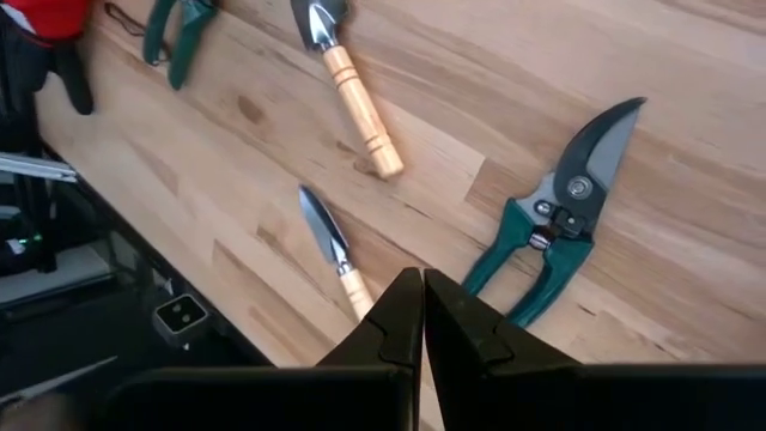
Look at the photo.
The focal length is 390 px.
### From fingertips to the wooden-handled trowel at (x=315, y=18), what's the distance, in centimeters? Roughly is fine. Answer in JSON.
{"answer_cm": 22}

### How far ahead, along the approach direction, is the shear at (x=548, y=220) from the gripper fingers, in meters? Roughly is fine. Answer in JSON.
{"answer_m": 0.11}

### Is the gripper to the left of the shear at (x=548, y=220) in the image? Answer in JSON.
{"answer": true}

